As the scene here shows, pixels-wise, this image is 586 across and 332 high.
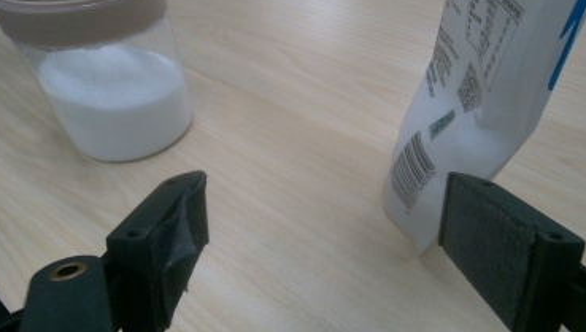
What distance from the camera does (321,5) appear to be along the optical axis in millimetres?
395

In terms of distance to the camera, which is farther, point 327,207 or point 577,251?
point 327,207

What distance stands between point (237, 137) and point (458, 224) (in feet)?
0.548

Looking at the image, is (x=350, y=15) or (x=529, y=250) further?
(x=350, y=15)

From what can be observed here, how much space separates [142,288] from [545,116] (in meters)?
0.289

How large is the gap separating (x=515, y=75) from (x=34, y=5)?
0.186 m

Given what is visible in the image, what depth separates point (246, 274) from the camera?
0.538ft

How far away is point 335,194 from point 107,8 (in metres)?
0.145

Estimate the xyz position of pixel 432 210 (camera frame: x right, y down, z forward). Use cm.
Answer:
(6.2, 2.0, 15.2)

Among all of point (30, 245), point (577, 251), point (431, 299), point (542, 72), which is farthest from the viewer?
point (30, 245)

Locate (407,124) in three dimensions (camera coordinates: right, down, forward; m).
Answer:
(0.058, -0.021, 0.176)

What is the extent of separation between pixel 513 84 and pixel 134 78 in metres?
0.174

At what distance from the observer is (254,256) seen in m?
0.171

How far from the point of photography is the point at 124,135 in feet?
0.664

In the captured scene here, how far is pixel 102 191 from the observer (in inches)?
7.94

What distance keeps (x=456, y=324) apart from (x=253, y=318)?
0.088 meters

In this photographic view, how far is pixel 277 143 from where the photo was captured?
0.229 m

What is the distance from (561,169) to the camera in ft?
0.704

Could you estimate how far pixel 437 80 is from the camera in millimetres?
172

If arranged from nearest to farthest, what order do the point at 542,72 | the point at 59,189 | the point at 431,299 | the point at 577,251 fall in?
1. the point at 577,251
2. the point at 542,72
3. the point at 431,299
4. the point at 59,189

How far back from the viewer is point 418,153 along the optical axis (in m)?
0.155

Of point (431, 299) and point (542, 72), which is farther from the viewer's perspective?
point (431, 299)

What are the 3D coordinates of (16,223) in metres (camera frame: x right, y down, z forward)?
(-0.151, 0.031, 0.186)
